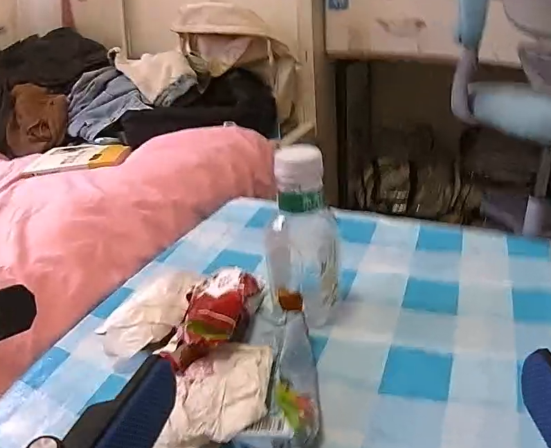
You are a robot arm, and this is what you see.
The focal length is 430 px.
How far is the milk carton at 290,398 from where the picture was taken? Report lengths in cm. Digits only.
26.9
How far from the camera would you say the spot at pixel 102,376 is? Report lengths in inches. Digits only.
13.6
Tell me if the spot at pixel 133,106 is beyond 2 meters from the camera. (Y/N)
N.
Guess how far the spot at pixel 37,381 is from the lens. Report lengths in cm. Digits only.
33.5
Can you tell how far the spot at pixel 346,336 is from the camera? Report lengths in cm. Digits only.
37.1
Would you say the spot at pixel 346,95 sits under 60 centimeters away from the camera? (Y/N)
N.
